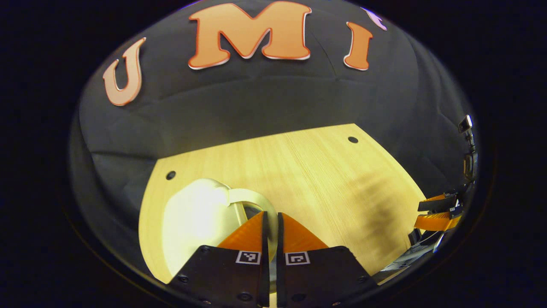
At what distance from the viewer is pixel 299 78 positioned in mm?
423

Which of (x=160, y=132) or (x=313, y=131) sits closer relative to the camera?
(x=160, y=132)

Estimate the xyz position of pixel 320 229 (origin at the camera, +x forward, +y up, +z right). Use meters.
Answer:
(0.323, -0.235, 0.135)

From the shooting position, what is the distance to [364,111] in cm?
64.4

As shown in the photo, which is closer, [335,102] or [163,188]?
[163,188]

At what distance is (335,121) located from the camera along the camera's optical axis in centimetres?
68.0

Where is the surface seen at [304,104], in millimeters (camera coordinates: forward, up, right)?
(537, 251, 134)

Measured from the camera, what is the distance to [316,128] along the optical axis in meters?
0.71

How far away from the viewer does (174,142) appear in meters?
0.52

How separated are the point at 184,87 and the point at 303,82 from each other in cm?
42.9

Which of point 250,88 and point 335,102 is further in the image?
point 335,102

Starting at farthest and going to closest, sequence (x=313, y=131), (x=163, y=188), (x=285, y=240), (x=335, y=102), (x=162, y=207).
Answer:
(x=313, y=131) → (x=335, y=102) → (x=163, y=188) → (x=162, y=207) → (x=285, y=240)

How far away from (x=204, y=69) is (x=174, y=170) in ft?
1.68

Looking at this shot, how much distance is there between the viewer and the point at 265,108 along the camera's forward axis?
510mm

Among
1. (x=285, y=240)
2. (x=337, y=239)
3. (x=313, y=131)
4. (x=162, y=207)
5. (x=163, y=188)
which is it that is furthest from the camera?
(x=313, y=131)

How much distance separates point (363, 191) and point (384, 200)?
105 mm

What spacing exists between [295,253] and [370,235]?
40.7 cm

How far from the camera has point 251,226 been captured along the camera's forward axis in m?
0.11

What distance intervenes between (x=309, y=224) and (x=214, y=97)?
0.56 meters

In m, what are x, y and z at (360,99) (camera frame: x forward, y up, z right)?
(0.565, 0.345, 0.465)

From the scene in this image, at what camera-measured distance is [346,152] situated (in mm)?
561

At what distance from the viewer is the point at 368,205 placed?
35.2cm

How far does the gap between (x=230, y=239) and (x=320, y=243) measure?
6.7 centimetres
